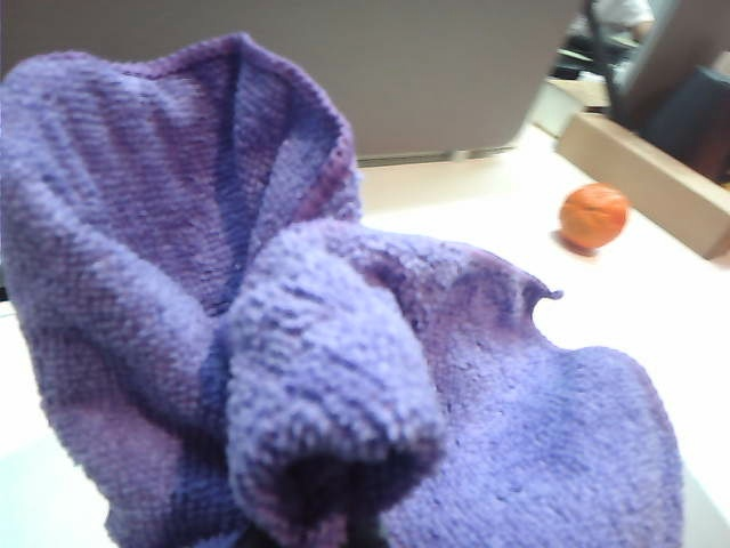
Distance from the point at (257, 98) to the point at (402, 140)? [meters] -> 0.531 m
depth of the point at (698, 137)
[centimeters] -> 71.7 cm
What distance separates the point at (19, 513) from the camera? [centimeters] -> 26.5 cm
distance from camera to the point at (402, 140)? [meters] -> 0.635 m
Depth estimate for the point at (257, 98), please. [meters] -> 0.122 m
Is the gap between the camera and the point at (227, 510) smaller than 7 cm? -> no
